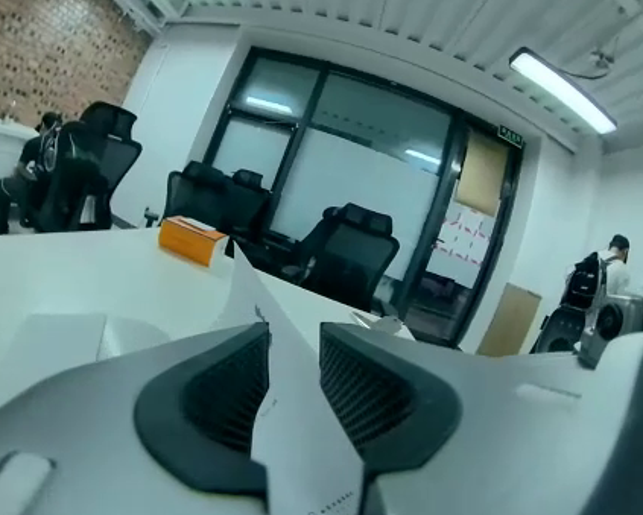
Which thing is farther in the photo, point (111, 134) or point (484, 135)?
point (484, 135)

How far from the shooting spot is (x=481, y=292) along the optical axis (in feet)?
7.816

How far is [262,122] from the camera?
2126 mm

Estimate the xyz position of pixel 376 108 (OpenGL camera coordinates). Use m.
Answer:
(0.631, 1.572, -2.117)

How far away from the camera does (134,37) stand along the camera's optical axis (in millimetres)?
1344

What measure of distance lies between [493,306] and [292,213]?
7.660ft

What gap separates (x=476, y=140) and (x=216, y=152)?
2.945 m

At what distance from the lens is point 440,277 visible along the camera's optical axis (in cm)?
241.8

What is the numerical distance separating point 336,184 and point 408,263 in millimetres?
1126

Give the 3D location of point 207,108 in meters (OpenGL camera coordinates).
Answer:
(-1.125, 1.463, -1.785)

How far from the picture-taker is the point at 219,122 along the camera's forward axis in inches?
81.26

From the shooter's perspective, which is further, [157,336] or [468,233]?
[468,233]

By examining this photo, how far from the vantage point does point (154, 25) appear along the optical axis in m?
1.376

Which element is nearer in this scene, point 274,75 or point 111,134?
point 111,134

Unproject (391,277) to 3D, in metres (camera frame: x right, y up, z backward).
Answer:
(0.743, -0.219, -2.442)

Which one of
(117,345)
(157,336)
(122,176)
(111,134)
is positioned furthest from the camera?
(122,176)

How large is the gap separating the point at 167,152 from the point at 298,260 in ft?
5.760

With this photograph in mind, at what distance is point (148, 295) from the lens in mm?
299

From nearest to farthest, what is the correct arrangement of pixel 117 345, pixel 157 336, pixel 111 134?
pixel 117 345 < pixel 157 336 < pixel 111 134

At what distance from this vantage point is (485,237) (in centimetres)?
233.4

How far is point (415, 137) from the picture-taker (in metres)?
2.172

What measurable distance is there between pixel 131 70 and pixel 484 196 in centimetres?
443.8

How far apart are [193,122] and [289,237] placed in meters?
1.573
